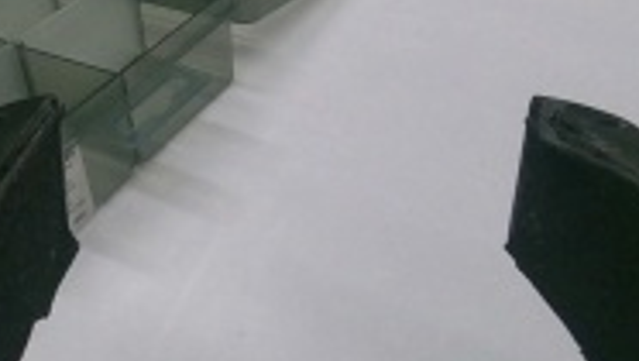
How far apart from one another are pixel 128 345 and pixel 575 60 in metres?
0.203

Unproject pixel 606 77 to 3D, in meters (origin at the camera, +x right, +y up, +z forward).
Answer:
(0.107, 0.039, 0.293)

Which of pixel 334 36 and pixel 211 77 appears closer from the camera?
pixel 211 77

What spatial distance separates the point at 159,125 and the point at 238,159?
3.0cm

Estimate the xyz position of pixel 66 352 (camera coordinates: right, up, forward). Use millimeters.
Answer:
(-69, -47, 200)

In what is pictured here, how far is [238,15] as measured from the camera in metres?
0.299

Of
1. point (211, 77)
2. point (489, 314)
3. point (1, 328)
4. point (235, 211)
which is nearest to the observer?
point (1, 328)

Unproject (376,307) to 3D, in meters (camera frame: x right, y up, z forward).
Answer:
(0.015, -0.035, 0.212)

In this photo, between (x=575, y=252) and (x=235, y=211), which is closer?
(x=575, y=252)

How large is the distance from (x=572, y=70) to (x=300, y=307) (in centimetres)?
15.3

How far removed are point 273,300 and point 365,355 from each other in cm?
3.0

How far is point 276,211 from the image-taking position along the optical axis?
24.1 centimetres

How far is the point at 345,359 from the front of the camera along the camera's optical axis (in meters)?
0.200

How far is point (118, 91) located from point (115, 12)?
72mm

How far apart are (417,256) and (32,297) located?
0.156m

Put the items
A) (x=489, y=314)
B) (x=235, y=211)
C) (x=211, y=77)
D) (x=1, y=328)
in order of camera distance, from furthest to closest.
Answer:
(x=211, y=77)
(x=235, y=211)
(x=489, y=314)
(x=1, y=328)

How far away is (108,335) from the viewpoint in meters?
0.204

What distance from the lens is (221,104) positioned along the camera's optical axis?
283 mm

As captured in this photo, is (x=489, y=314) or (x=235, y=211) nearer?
(x=489, y=314)

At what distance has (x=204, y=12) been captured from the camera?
25.6 centimetres

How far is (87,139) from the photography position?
220 millimetres

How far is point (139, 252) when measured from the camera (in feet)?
0.745

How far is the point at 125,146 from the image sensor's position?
241 mm
